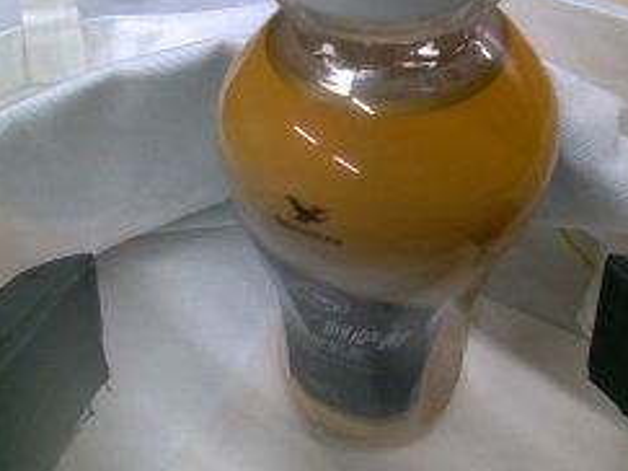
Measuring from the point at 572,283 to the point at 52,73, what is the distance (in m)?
0.225

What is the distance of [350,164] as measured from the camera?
79 millimetres

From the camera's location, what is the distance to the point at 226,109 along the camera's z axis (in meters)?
0.091

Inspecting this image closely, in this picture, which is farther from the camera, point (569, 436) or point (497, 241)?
point (569, 436)

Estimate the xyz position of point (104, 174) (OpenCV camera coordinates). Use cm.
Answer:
(-7.0, -2.0, 18.5)

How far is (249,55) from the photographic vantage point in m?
0.088

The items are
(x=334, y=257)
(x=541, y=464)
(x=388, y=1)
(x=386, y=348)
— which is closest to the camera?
(x=388, y=1)

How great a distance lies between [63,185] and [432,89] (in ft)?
0.479

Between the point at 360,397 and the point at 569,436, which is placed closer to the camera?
the point at 360,397

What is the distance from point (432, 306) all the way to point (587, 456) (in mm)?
114

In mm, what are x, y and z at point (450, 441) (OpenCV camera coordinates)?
(44, 67, 183)

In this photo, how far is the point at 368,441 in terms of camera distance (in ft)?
0.568

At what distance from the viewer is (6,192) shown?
178mm

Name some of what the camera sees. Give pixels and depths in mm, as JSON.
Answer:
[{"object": "bottle", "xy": [386, 192], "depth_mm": 79}]

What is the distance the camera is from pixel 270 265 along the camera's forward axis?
0.104 m

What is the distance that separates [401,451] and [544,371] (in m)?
0.056

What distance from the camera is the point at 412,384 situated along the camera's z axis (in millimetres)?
144

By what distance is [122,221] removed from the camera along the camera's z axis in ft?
0.664
